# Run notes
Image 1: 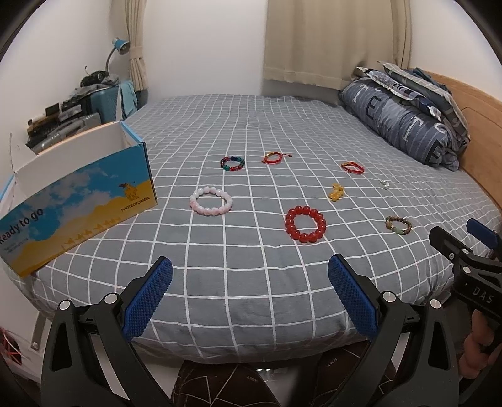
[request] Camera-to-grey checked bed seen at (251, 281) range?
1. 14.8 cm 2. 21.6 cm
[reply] 2
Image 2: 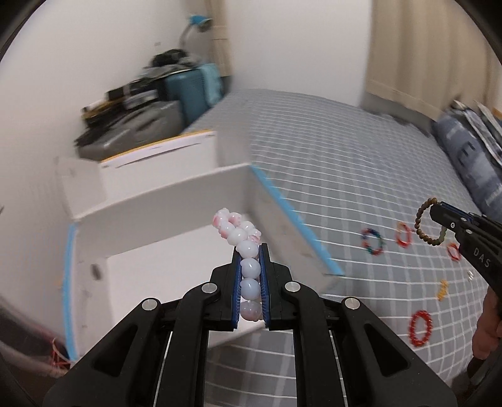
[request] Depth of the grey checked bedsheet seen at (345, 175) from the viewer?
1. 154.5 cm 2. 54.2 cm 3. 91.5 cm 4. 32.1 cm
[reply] 2
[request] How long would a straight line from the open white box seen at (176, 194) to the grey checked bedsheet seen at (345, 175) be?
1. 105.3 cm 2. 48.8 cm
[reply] 2
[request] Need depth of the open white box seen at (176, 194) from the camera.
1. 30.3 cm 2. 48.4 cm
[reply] 1
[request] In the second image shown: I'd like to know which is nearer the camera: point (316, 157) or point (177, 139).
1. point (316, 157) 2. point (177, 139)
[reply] 2
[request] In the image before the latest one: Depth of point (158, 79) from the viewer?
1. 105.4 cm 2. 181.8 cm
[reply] 1
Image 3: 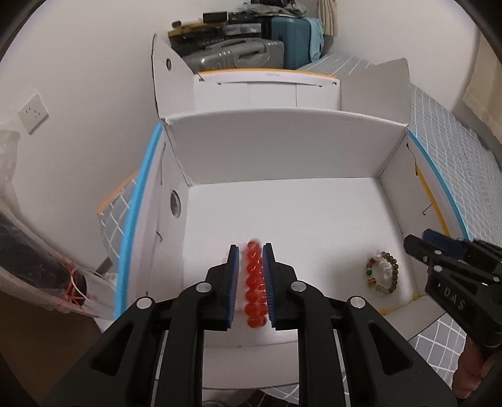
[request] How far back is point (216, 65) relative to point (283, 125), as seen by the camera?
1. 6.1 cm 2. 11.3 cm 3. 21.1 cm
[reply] 3
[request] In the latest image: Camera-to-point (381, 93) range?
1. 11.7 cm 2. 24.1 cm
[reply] 2
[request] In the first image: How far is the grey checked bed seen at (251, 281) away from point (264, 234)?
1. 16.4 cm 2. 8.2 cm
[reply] 2
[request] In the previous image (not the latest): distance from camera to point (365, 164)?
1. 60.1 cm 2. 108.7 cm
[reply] 1
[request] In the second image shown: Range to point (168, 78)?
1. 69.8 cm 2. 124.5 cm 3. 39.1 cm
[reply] 1
